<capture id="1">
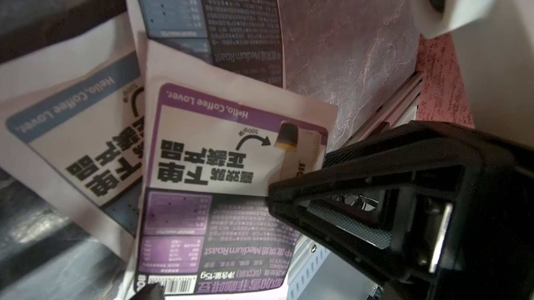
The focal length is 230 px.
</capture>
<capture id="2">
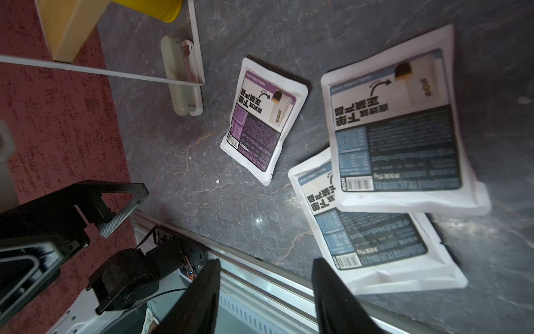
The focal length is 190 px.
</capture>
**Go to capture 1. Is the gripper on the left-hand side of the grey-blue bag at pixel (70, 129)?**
no

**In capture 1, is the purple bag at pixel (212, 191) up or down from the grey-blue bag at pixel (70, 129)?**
down

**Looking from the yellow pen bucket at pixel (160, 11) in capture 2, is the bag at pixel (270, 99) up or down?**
down

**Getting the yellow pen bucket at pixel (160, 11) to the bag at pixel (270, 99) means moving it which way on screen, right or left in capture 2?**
right

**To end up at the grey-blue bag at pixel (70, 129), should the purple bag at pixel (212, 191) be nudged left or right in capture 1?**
left

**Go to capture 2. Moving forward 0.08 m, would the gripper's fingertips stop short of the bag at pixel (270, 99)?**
yes

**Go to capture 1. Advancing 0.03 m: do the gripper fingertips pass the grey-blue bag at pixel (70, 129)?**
yes

